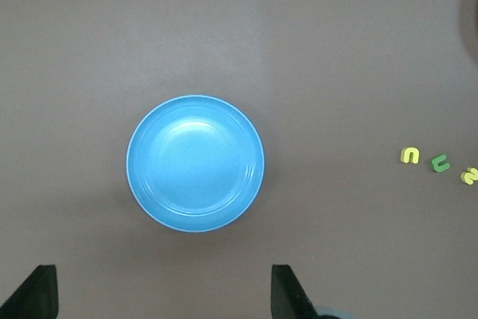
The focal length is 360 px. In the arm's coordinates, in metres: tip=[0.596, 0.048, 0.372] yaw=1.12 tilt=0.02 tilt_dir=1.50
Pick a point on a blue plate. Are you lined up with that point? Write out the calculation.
Blue plate: at (195, 152)
Spot straight below the gripper: (178, 156)
Error right in the image ~ 0.026 m
Error up in the image ~ 0.006 m
Image right, in the arm's axes = (cos(yaw), sin(yaw)) = (cos(1.12), sin(1.12)) = (0.436, 0.900)
Image up, in the arm's axes = (-sin(yaw), cos(yaw)) = (-0.900, 0.436)
Move = error right * image right + error up * image up = 0.026 * (0.436, 0.900) + 0.006 * (-0.900, 0.436) = (0.006, 0.026) m
Goal = tip + move = (0.596, 0.048) + (0.006, 0.026) = (0.602, 0.074) m
Distance to move = sqrt(0.006**2 + 0.026**2) = 0.027 m
Lined up (within 0.02 m)? 0.027 >= 0.02, so no
